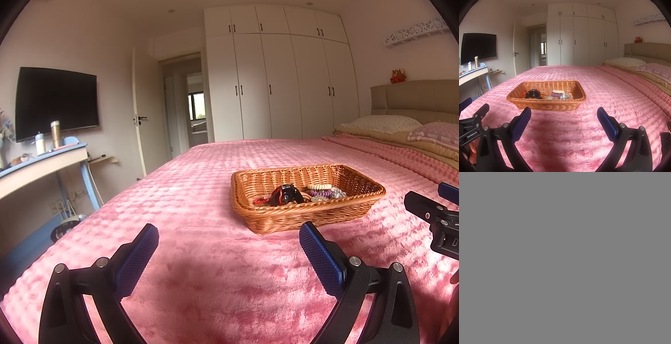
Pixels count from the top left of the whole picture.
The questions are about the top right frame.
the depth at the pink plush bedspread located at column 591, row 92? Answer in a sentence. I'd estimate 41.0 centimetres.
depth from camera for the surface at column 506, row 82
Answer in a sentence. The depth is 58.5 centimetres.
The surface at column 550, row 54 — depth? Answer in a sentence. The camera is 202.9 centimetres from the surface at column 550, row 54.
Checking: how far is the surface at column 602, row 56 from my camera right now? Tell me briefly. Roughly 198.5 centimetres.
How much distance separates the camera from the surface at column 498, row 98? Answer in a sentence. The camera is 33.7 centimetres from the surface at column 498, row 98.
